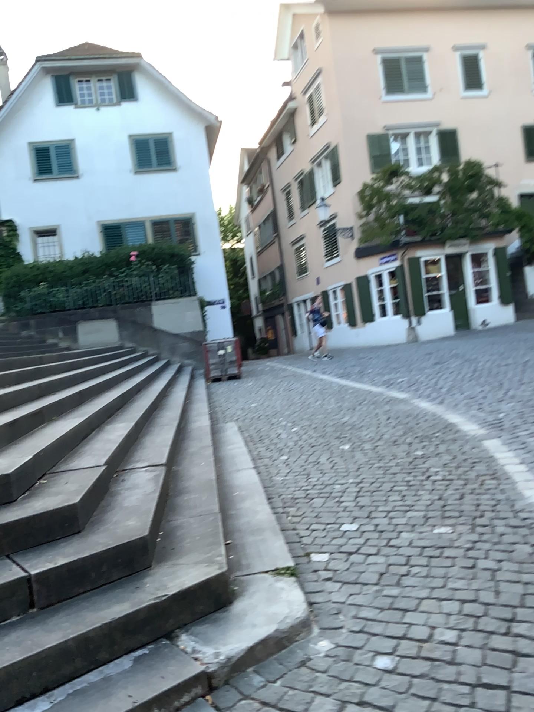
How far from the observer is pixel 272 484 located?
4.43 meters

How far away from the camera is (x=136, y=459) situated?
405 cm

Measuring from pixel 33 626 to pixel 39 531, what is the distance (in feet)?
1.87

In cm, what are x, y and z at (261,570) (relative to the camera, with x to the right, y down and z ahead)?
(-2, 103, 275)

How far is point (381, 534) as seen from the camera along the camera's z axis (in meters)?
3.23

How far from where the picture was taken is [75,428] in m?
4.33

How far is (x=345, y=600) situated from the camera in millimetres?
2533

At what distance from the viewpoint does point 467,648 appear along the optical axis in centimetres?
212

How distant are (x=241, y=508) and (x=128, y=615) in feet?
5.22

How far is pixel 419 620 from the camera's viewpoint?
7.61 ft

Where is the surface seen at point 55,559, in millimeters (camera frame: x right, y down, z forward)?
(-849, 852, 2389)

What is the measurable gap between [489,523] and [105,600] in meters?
2.07

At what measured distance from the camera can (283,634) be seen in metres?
2.24

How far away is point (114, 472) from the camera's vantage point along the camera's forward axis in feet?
12.0

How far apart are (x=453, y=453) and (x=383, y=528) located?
159cm

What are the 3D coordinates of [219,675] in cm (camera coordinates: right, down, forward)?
(-16, 114, 205)
